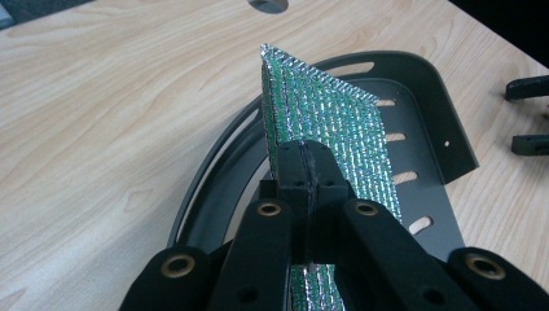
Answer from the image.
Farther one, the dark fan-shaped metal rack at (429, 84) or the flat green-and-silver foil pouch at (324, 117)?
dark fan-shaped metal rack
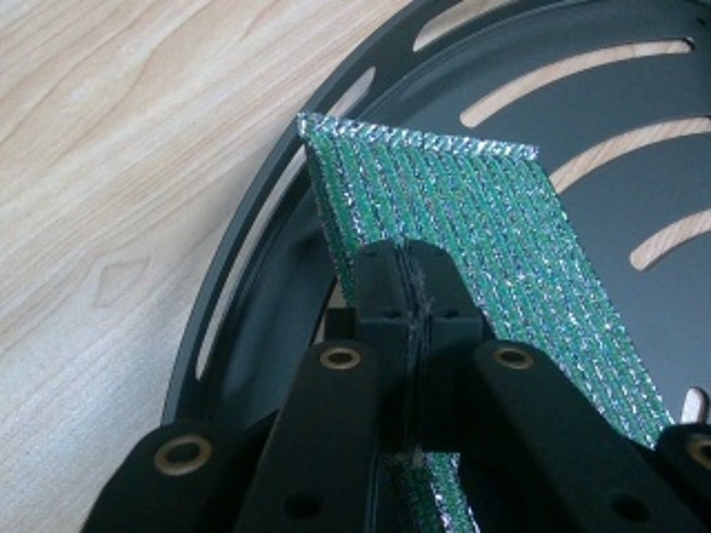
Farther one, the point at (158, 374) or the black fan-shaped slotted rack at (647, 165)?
black fan-shaped slotted rack at (647, 165)
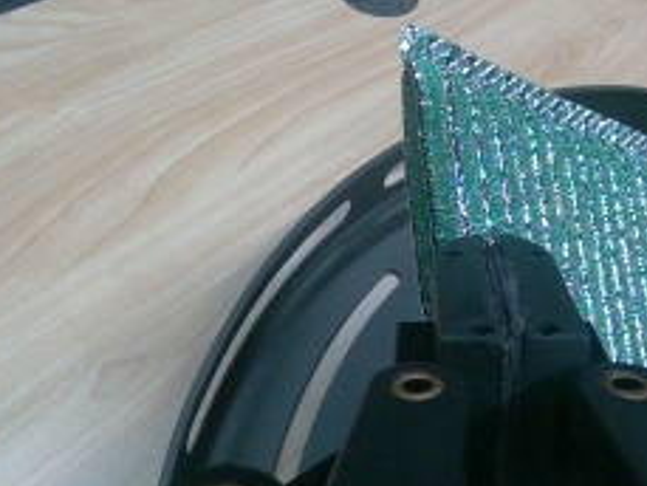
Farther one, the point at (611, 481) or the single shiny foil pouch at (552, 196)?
single shiny foil pouch at (552, 196)
